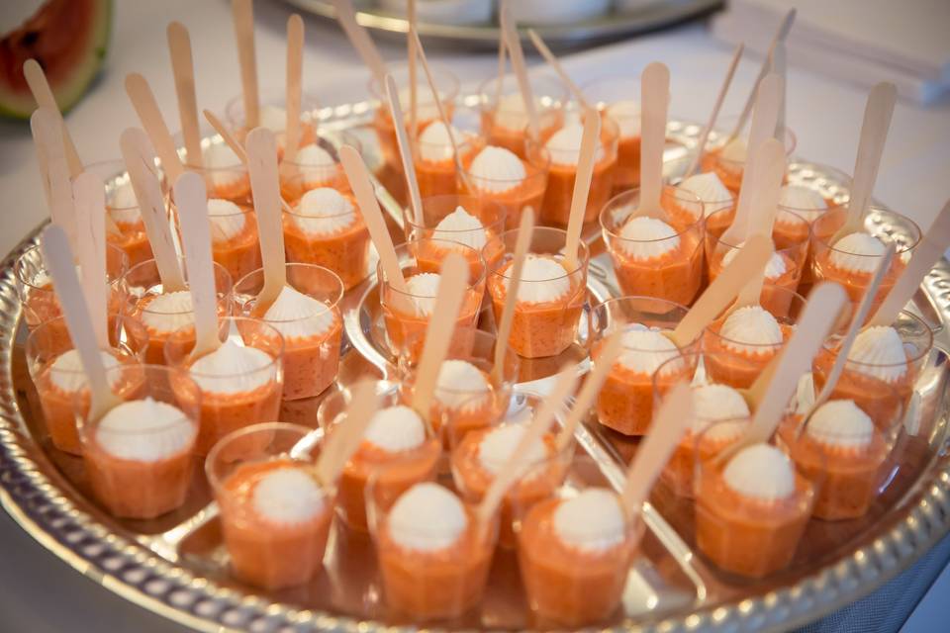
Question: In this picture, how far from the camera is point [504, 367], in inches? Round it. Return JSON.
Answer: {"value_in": 26}

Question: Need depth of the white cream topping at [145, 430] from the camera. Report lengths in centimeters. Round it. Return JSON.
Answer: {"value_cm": 62}

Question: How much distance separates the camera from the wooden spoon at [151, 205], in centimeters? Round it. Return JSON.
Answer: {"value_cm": 69}

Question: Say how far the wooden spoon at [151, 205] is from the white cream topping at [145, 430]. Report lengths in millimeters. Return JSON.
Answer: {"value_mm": 117}

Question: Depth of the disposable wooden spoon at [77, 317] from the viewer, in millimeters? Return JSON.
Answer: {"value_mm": 611}

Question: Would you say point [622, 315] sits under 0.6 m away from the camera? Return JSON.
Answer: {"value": false}

